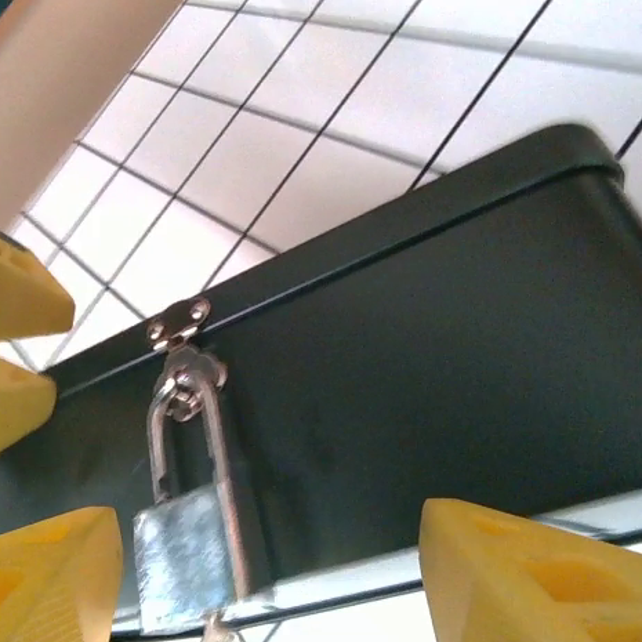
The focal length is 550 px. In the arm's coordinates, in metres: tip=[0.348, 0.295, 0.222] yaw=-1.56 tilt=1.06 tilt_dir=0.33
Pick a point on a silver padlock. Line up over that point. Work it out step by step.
Silver padlock: pixel (184, 554)
Going straight down, the gripper lands at: (345, 555)
Gap right in the image ≈ -0.032 m
Gap up in the image ≈ 0.000 m
Image right, in the arm's axes = (cos(yaw), sin(yaw)) = (cos(-1.56), sin(-1.56)) = (0.011, -1.000)
Image up, in the arm's axes = (-sin(yaw), cos(yaw)) = (1.000, 0.011)
Move = gap right × image right + gap up × image up = -0.032 × (0.011, -1.000) + 0.000 × (1.000, 0.011) = (0.000, 0.032) m
Target = tip + move = (0.348, 0.295) + (0.000, 0.032) = (0.348, 0.327) m
Length of the move = √(0.000² + 0.032²) = 0.032 m
Already lined up (within 0.02 m)? 0.032 ≥ 0.02, so no
